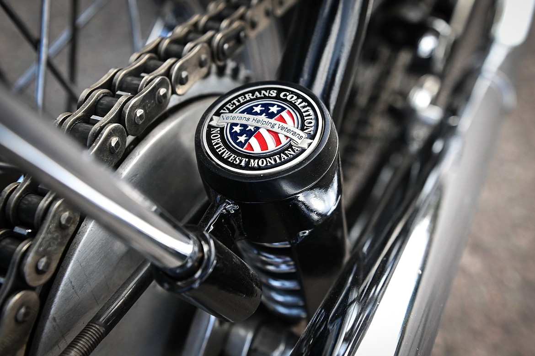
From the camera, how far is the silver ribbon banner (cm)? Tell me briefly.
Looks like 26.1 cm.
What is the distance between the camera and the coil spring (cm)? Tell me briefly.
Depth: 31.4 cm.
Let me know the depth of the black metal cap. I need it in cm. Tell me briefly.
25.7 cm, roughly.
Say the depth of the point at (x=98, y=131). I need it in cm. Tell me briefly.
The camera is 26.9 cm from the point at (x=98, y=131).
distance from the silver ribbon banner at (x=263, y=124) to the coil spring at (x=276, y=277) (cm)? Tell me briefly.
approx 8.3 cm
I need to know which of the point at (x=311, y=289) and the circular coin border is farther from the camera. Tell me briefly.
Looks like the point at (x=311, y=289).
